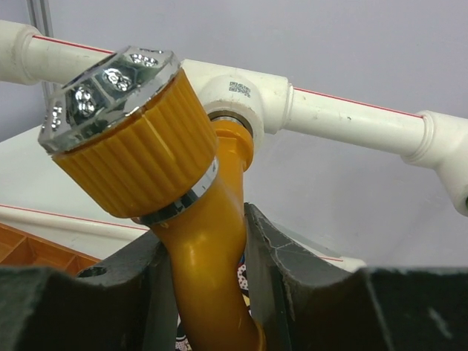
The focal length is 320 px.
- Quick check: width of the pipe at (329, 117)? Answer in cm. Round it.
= 2
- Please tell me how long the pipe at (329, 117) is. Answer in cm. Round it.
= 8
